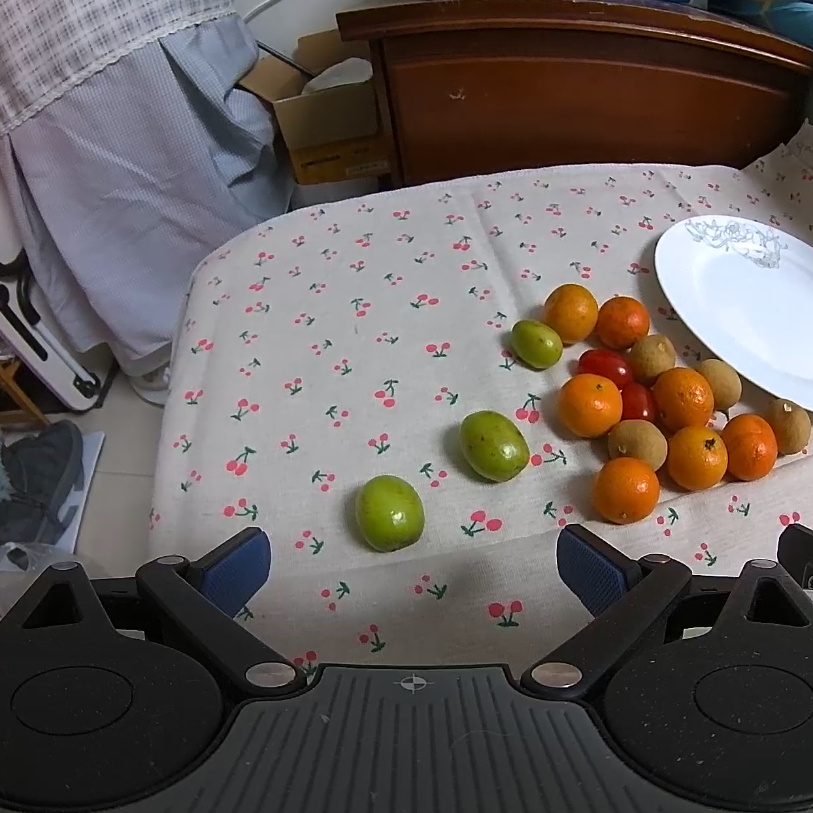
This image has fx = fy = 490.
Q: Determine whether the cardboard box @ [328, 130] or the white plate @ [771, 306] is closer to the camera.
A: white plate
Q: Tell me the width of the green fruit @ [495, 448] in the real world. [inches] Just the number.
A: 1.1
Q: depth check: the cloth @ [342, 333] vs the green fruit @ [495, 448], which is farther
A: cloth
